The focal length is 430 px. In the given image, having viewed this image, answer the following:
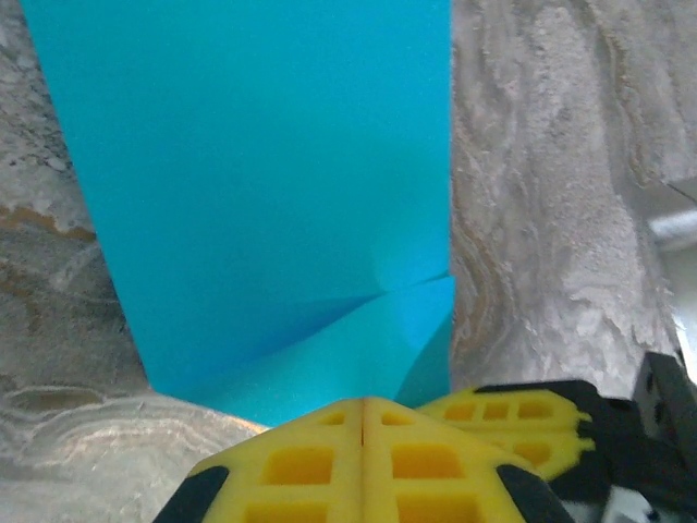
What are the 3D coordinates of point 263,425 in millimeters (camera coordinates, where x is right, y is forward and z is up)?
(-25, 119, -46)

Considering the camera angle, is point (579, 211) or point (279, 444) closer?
point (279, 444)

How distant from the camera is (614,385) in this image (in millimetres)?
255

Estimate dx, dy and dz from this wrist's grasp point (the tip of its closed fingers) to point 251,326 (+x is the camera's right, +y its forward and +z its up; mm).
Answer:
(-28, 17, 19)

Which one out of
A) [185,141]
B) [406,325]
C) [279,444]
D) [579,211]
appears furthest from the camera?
[579,211]

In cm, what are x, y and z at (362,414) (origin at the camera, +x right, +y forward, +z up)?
(0.2, 8.0, -2.9)

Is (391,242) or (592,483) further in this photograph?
(391,242)

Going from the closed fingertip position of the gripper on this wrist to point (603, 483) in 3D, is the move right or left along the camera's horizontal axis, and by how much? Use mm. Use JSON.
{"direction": "right", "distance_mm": 57}

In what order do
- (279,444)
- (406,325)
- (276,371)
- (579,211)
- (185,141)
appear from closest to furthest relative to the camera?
(279,444) → (185,141) → (276,371) → (406,325) → (579,211)

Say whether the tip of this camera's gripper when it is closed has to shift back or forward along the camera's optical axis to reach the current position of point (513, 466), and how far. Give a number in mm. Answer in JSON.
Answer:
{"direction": "back", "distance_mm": 31}

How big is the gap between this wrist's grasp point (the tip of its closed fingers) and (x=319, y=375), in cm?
3.5

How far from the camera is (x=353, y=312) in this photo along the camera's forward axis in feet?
0.420

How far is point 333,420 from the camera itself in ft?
0.264

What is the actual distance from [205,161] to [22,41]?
37 millimetres

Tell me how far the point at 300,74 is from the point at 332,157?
2.2 cm

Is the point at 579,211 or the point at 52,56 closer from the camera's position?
the point at 52,56

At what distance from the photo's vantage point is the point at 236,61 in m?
0.094

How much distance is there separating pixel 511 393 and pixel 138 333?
113 mm

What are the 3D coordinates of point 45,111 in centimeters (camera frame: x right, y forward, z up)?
(-5.8, 8.0, 2.8)

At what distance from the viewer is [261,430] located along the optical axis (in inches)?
4.77

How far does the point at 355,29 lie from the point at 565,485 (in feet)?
0.404

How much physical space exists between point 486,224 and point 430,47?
65 millimetres

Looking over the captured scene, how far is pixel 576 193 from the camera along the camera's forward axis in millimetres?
188

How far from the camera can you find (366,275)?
12.8 centimetres

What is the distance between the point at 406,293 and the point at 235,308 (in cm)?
5.7

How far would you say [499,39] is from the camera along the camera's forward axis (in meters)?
0.143

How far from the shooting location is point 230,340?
0.107 metres
